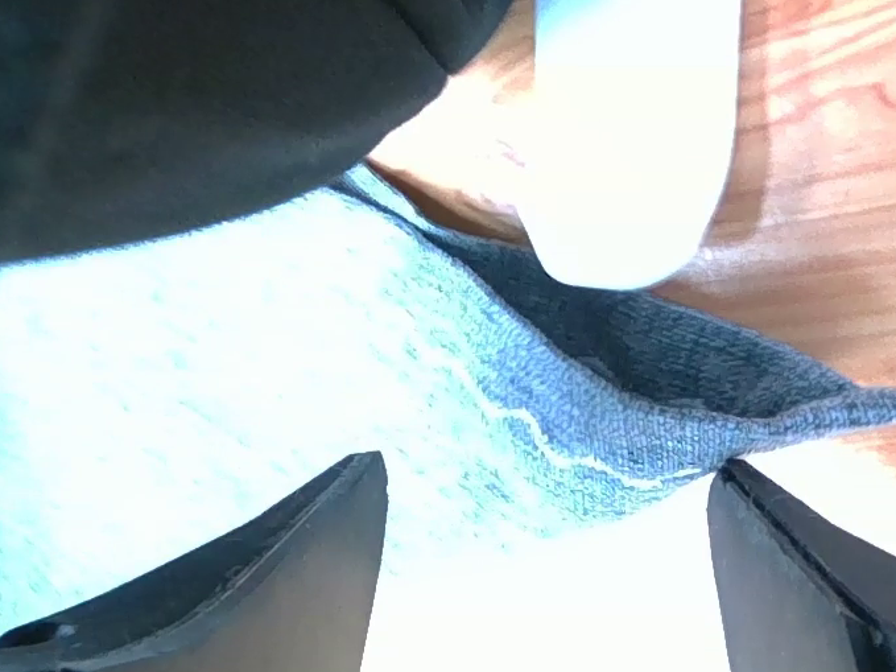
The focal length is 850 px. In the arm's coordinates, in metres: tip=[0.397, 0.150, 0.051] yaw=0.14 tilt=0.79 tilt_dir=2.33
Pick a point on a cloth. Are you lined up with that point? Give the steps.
Cloth: pixel (195, 361)
Where the gripper would land if lowered straight down: (594, 444)
Gap right in the picture ≈ -0.136 m
Gap up in the picture ≈ -0.002 m
Picture right, in the arm's axes = (cos(yaw), sin(yaw)) = (cos(0.14), sin(0.14)) = (0.990, 0.140)
Picture up, in the arm's axes = (-sin(yaw), cos(yaw)) = (-0.140, 0.990)
Move = gap right × picture right + gap up × picture up = -0.136 × (0.990, 0.140) + (-0.002) × (-0.140, 0.990) = (-0.134, -0.021) m
New position = tip + move = (0.397, 0.150) + (-0.134, -0.021) = (0.263, 0.129) m
Length of the move = √((-0.134)² + (-0.021)²) = 0.136 m
Lined up (within 0.02 m)? 0.136 ≥ 0.02, so no
